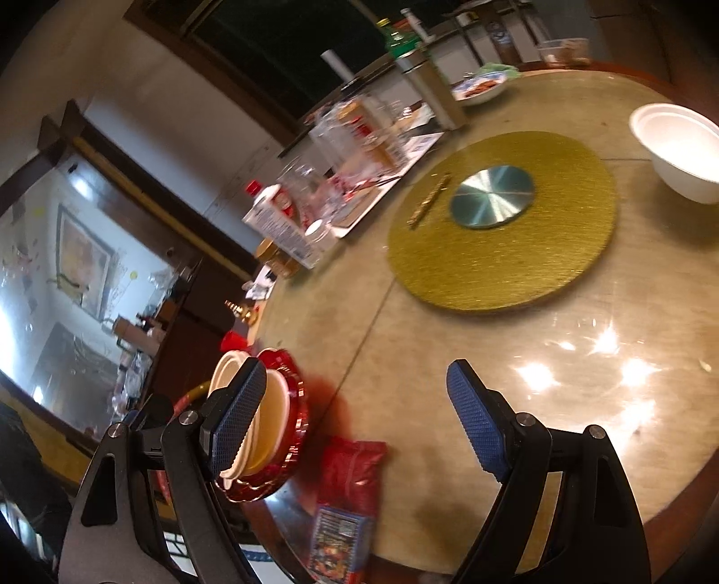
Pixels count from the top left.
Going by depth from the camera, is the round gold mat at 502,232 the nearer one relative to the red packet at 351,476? No.
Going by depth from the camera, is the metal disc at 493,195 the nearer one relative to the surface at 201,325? Yes.
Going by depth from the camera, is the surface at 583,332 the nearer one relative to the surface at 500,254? Yes.
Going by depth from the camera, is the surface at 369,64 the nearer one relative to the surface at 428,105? No.
